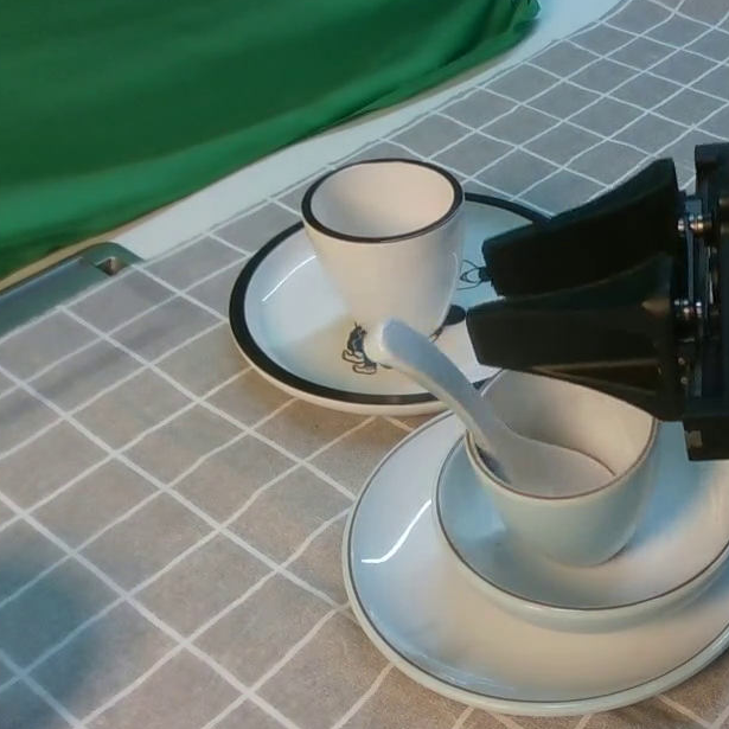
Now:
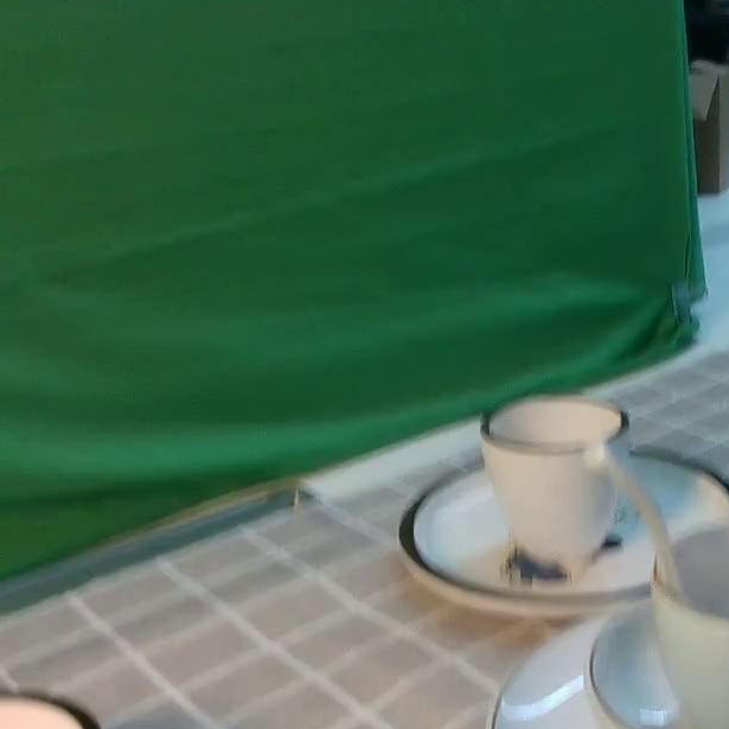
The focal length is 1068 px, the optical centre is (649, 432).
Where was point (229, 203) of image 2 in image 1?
out of view
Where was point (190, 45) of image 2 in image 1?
out of view
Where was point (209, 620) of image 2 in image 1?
[44, 426]
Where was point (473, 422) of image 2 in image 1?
[296, 148]
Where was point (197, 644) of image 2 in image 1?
[36, 456]
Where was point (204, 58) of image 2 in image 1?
out of view
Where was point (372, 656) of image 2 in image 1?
[222, 461]
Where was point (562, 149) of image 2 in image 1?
out of view
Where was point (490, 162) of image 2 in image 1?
out of view
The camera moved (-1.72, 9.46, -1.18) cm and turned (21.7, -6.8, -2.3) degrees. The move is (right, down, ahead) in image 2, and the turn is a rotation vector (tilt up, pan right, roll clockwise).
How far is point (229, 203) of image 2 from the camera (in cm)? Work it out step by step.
Same point in image 1: out of view, so can't triangulate
Estimated depth ≈ 62.9 cm
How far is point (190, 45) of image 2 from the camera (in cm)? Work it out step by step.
Same point in image 1: out of view, so can't triangulate
Estimated depth ≈ 59.3 cm
